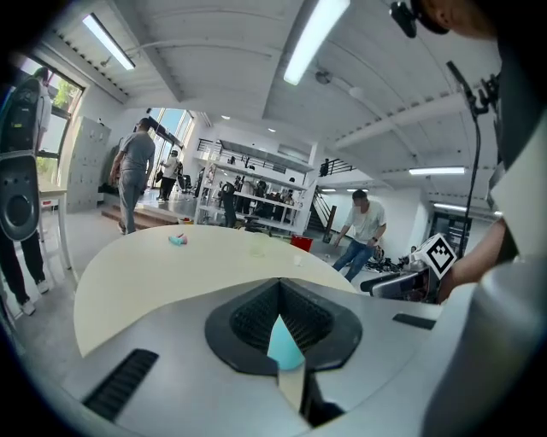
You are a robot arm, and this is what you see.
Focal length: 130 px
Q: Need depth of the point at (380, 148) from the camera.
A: About 2.256 m
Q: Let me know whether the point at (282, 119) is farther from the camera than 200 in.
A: No
